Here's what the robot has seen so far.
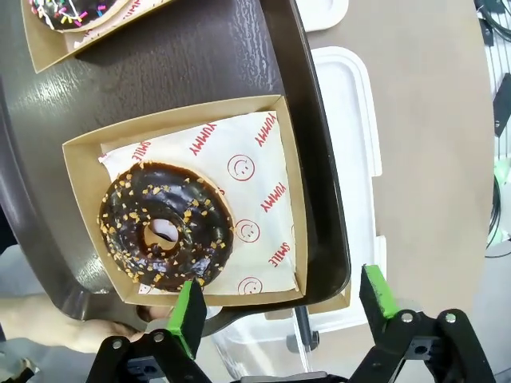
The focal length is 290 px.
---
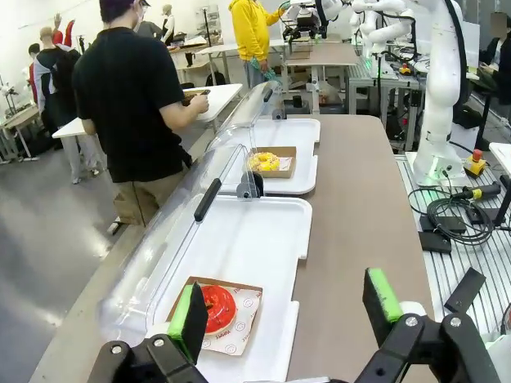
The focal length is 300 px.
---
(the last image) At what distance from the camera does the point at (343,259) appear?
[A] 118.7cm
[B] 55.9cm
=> [B]
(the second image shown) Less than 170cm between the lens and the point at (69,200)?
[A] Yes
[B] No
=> [B]
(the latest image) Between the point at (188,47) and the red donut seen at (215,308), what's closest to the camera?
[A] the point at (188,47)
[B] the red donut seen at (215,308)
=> [B]
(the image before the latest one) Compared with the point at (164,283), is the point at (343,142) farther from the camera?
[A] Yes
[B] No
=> [A]
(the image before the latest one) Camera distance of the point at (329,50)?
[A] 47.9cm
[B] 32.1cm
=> [B]
